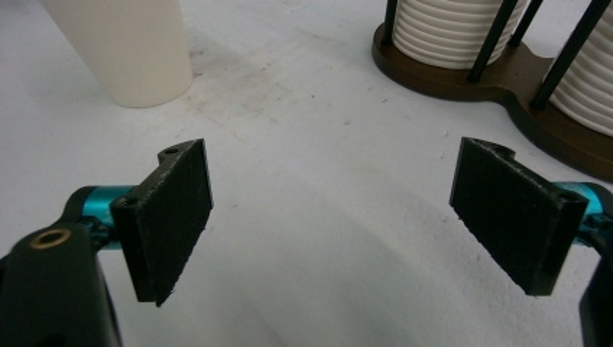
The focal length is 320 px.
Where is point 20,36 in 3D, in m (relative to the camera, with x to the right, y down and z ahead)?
(-0.231, -0.110, 0.254)

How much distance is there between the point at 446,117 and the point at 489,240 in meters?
0.111

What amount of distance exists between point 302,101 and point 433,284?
4.91 inches

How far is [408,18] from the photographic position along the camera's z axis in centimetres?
19.5

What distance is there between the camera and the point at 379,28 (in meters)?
0.236

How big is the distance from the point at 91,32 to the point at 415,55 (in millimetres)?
183

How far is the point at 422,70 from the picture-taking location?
0.197 meters

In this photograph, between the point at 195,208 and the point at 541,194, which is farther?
the point at 195,208

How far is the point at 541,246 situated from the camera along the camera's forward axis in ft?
0.231

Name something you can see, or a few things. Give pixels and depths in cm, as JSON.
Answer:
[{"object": "dark cup holder", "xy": [506, 80], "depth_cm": 18.9}]

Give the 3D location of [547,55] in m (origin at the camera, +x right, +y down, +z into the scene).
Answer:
(0.177, -0.086, 0.229)

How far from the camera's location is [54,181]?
153 mm

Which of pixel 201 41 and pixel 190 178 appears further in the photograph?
pixel 201 41

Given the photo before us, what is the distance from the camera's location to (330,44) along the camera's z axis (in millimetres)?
242

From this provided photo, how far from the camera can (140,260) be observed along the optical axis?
6.7 centimetres

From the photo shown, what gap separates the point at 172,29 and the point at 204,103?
43 mm

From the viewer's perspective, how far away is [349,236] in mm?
132

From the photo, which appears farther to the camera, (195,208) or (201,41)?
(201,41)
